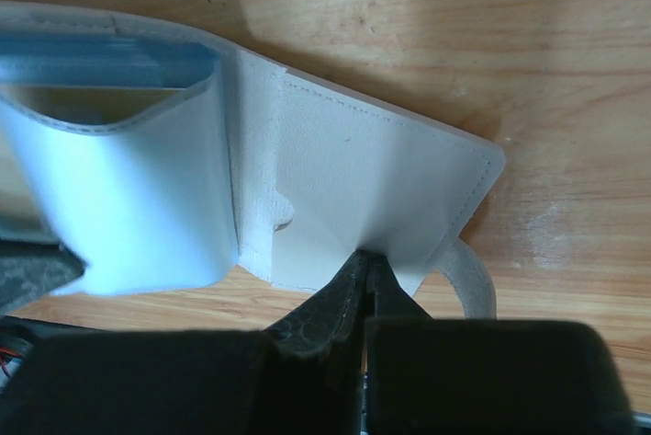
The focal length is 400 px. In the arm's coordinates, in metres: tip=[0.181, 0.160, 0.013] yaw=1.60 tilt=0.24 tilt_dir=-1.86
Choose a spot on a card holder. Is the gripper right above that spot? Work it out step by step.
Card holder: pixel (114, 126)
Spot straight below the gripper: (368, 259)
Error right in the picture ≈ -0.053 m
Error up in the picture ≈ 0.069 m
Picture right, in the arm's axes = (cos(yaw), sin(yaw)) = (cos(1.60), sin(1.60)) = (-0.029, 1.000)
Picture up, in the arm's axes = (-sin(yaw), cos(yaw)) = (-1.000, -0.029)
Move = error right * picture right + error up * picture up = -0.053 * (-0.029, 1.000) + 0.069 * (-1.000, -0.029) = (-0.067, -0.055) m
Goal = tip + move = (0.181, 0.160) + (-0.067, -0.055) = (0.114, 0.105) m
Distance to move = sqrt((-0.067)^2 + (-0.055)^2) = 0.087 m
Lined up (within 0.02 m)? 0.087 >= 0.02, so no
